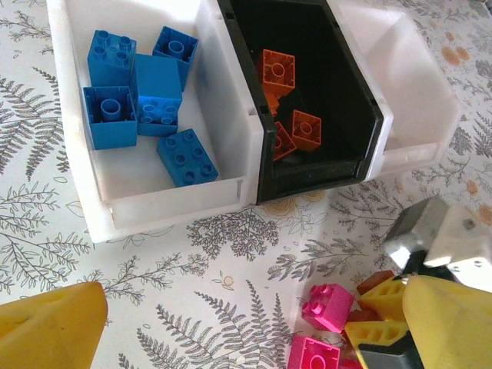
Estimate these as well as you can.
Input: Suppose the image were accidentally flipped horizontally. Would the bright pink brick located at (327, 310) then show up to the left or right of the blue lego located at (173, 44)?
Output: Left
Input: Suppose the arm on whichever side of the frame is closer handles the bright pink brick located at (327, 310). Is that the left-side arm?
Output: No
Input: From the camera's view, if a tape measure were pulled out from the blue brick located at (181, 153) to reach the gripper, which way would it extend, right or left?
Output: Right
